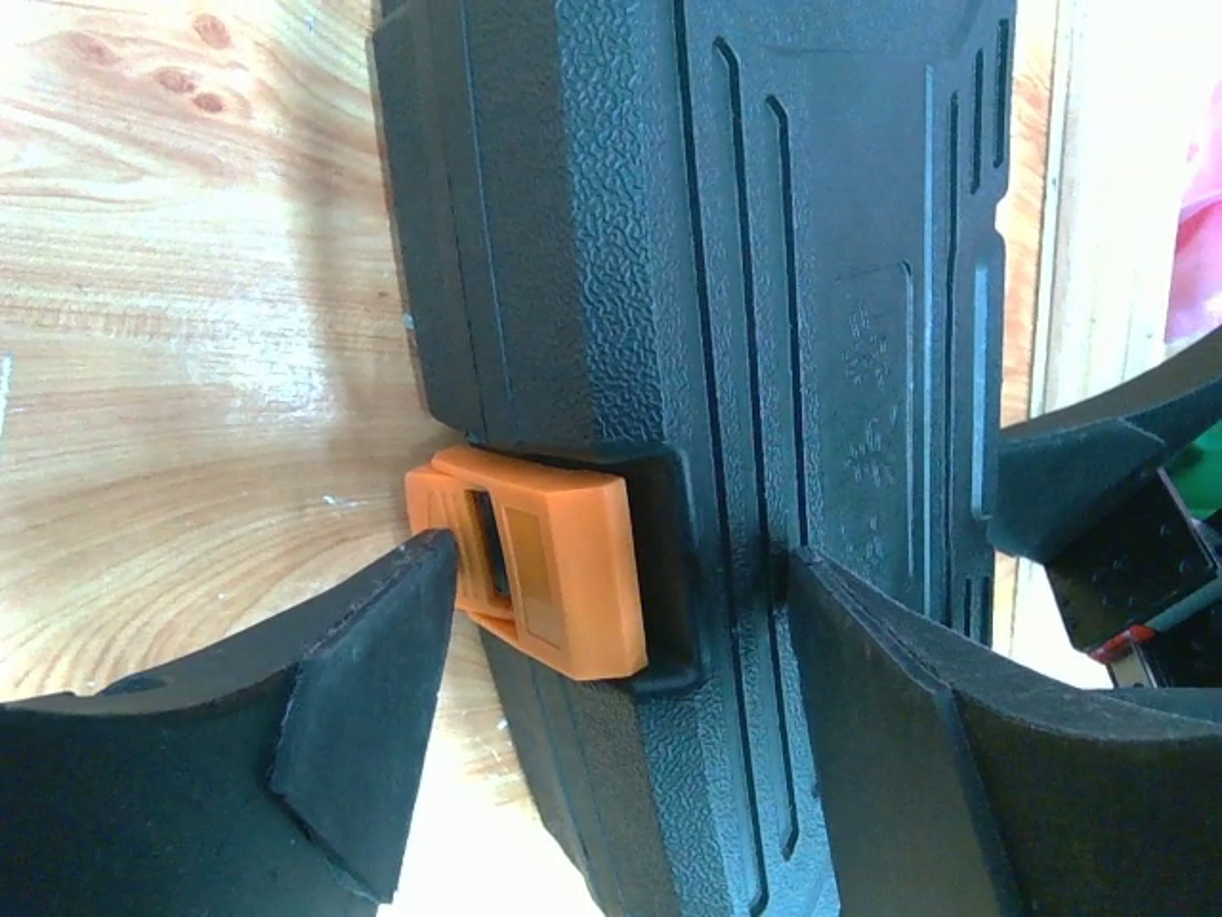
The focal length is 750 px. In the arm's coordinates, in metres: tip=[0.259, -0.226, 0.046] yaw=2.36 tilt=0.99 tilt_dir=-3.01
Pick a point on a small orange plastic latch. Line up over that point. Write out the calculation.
Small orange plastic latch: at (569, 610)
Spot straight below the gripper: (619, 558)
Offset right in the picture ≈ -0.023 m
Offset up in the picture ≈ -0.002 m
Picture right, in the arm's axes = (cos(yaw), sin(yaw)) = (cos(2.36), sin(2.36)) = (-0.710, 0.704)
Picture up, in the arm's axes = (-sin(yaw), cos(yaw)) = (-0.704, -0.710)
Move = offset right * picture right + offset up * picture up = -0.023 * (-0.710, 0.704) + (-0.002) * (-0.704, -0.710) = (0.018, -0.015) m
Target = tip + move = (0.259, -0.226) + (0.018, -0.015) = (0.277, -0.241) m
Distance to move = sqrt(0.018^2 + (-0.015)^2) = 0.023 m
Lined up before moving (within 0.02 m)? 0.023 >= 0.02, so no
